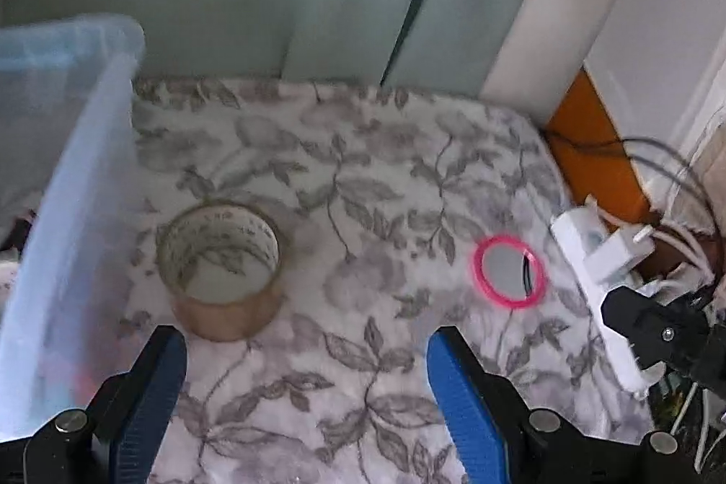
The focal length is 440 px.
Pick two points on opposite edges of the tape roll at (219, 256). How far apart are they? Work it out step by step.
Physical size ≈ 9.7 cm
Edges: (221, 201), (221, 341)
Size in the image = 341 - 201 = 140 px
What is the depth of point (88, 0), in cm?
34.1
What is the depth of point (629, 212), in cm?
33.4
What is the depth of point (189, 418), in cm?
26.3
